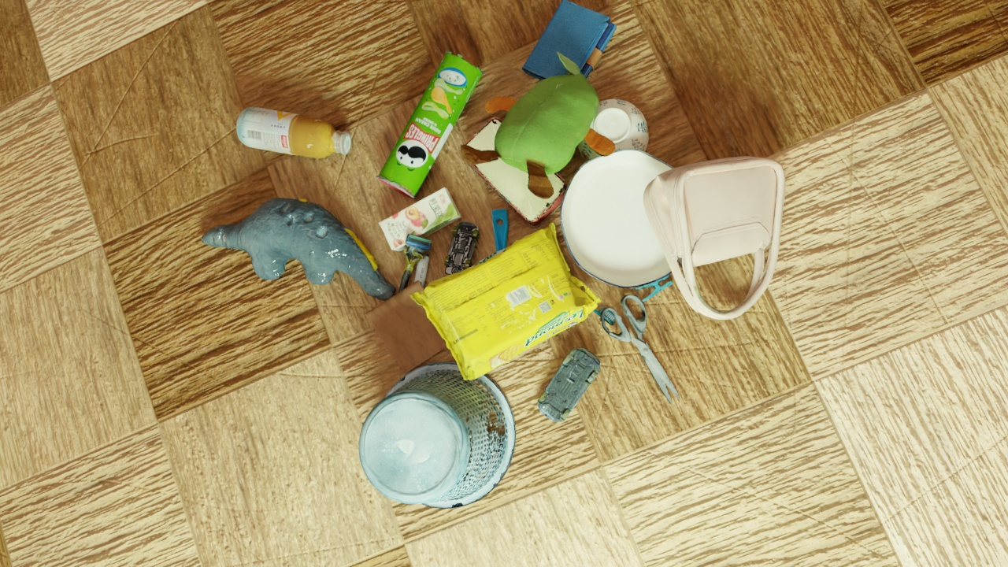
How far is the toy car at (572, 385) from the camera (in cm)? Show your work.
Opposite edges: (591, 352), (545, 416)
Actual size ~ 12.0 cm
Size in pixels = sqrt((591 - 545)**2 + (416 - 352)**2) = 79 px
Focal length ~ 720 px
Depth = focal length * actual size / size in pixels = 720 * 12.0 / 79 = 109.4 cm
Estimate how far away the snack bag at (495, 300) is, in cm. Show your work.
Opposite edges: (440, 337), (568, 266)
Actual size ~ 21.8 cm
Size in pixels = sqrt((568 - 440)**2 + (337 - 266)**2) = 146 px
Depth = focal length * actual size / size in pixels = 720 * 21.8 / 146 = 107.5 cm
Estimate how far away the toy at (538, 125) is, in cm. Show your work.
Opposite edges: (471, 165), (588, 80)
Actual size ~ 21.3 cm
Size in pixels = sqrt((588 - 471)**2 + (165 - 80)**2) = 145 px
Depth = focal length * actual size / size in pixels = 720 * 21.3 / 145 = 105.8 cm
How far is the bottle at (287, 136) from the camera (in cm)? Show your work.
Opposite edges: (236, 123), (351, 144)
Actual size ~ 19.5 cm
Size in pixels = sqrt((351 - 236)**2 + (144 - 123)**2) = 117 px
Depth = focal length * actual size / size in pixels = 720 * 19.5 / 117 = 120.0 cm
